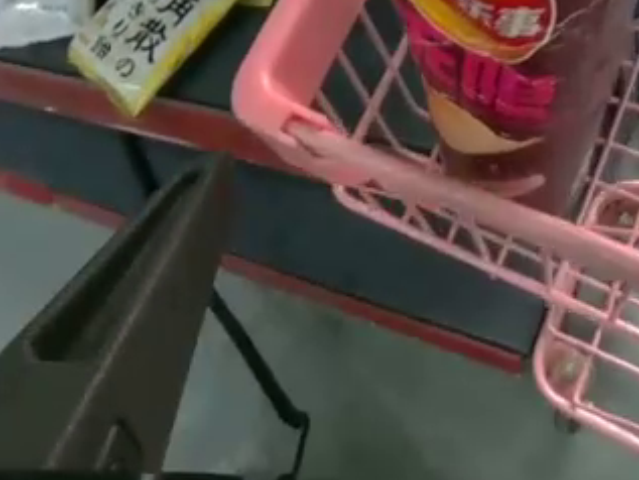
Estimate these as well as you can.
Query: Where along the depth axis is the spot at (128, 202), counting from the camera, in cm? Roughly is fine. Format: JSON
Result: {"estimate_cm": 112}
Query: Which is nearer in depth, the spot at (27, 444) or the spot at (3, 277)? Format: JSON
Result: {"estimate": "spot at (27, 444)"}
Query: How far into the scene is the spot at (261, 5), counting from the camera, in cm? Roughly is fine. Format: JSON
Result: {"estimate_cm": 55}
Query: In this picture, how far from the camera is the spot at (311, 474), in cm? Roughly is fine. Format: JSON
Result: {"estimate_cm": 94}
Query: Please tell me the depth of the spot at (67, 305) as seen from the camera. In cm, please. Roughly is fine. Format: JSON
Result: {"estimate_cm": 9}
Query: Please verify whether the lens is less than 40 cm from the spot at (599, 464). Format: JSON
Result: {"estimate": false}
